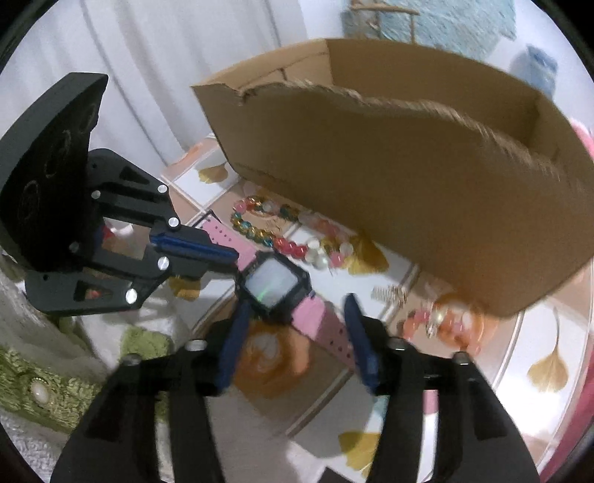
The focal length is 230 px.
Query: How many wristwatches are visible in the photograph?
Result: One
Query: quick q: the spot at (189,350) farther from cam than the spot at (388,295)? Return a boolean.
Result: false
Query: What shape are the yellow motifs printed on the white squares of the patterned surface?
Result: The yellow motifs are shaped like fan-like leaves with thin stems.
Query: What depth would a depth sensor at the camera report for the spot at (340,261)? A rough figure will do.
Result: 16 cm
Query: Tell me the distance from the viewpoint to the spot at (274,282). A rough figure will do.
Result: 15 cm
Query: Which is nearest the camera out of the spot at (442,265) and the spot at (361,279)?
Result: the spot at (442,265)
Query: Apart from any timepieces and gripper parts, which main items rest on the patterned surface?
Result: Cardboard box, beaded jewellery, small metallic trinket
